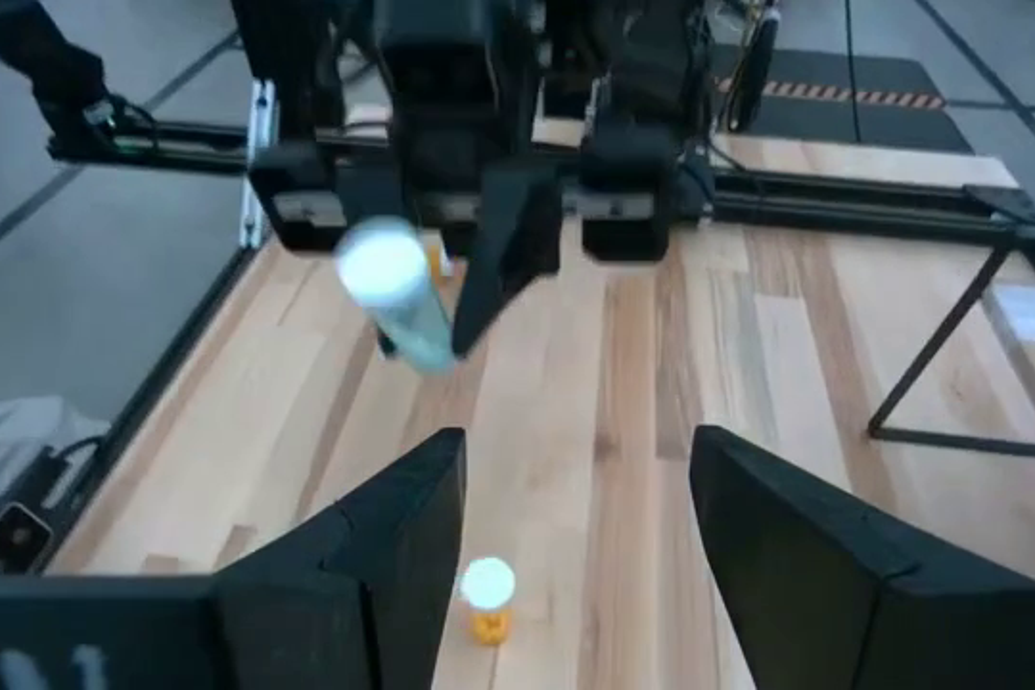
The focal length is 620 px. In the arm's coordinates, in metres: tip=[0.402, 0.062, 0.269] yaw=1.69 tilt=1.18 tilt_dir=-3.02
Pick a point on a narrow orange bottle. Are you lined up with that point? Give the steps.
Narrow orange bottle: pixel (485, 595)
Where the gripper would land if lowered straight down: below the image
Offset right in the image ≈ -0.029 m
Offset up in the image ≈ 0.073 m
Image right, in the arm's axes = (cos(yaw), sin(yaw)) = (cos(1.69), sin(1.69)) = (-0.119, 0.993)
Image up, in the arm's axes = (-sin(yaw), cos(yaw)) = (-0.993, -0.119)
Move = offset right * image right + offset up * image up = -0.029 * (-0.119, 0.993) + 0.073 * (-0.993, -0.119) = (-0.069, -0.037) m
Goal = tip + move = (0.402, 0.062) + (-0.069, -0.037) = (0.333, 0.025) m
Distance to move = sqrt((-0.069)^2 + (-0.037)^2) = 0.078 m
Lined up (within 0.02 m)? 0.078 >= 0.02, so no
